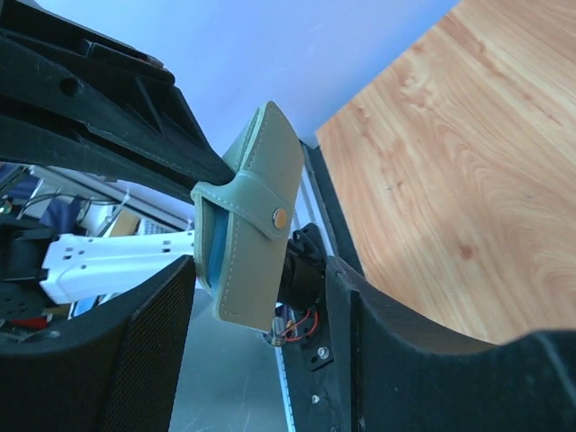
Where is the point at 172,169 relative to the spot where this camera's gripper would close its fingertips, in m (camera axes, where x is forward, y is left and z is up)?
(0.032, 0.044, 0.041)

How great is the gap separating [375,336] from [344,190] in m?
0.49

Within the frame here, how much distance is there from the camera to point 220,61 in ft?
1.93

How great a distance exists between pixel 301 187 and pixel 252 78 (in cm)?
19.1

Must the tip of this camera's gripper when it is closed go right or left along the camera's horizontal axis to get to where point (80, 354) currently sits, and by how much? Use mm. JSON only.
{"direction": "left", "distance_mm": 23}

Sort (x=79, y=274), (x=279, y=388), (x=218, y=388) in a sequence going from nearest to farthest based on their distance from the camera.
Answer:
(x=79, y=274)
(x=279, y=388)
(x=218, y=388)

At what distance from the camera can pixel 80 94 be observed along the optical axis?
0.16 m

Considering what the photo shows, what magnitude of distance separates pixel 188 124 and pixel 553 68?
40.0 centimetres

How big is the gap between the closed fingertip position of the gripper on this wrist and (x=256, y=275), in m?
0.03

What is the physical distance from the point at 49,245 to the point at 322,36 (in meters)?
0.47

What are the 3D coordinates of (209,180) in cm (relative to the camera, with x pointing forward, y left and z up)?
(17.5, 3.6, 1.6)

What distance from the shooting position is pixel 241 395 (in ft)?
1.73

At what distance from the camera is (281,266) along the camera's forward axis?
0.623ft

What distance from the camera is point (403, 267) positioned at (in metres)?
0.43

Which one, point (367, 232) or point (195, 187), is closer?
point (195, 187)

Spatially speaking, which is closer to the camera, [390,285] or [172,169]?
[172,169]

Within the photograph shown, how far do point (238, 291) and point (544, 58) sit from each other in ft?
1.44

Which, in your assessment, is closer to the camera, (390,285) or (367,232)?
(390,285)

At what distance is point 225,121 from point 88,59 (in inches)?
19.45

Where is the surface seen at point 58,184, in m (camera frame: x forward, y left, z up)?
(0.656, 0.397, 0.055)

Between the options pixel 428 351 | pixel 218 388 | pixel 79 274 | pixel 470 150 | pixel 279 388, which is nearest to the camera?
pixel 428 351

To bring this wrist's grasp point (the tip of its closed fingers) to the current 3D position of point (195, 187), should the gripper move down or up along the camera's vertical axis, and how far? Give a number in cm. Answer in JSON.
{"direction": "up", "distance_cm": 3.1}

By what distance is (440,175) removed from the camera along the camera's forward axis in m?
0.45

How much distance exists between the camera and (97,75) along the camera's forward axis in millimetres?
180

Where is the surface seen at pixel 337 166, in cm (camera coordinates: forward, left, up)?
(59.0, -7.5, 7.4)

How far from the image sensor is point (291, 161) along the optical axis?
0.634 ft

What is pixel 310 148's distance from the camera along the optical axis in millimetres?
720
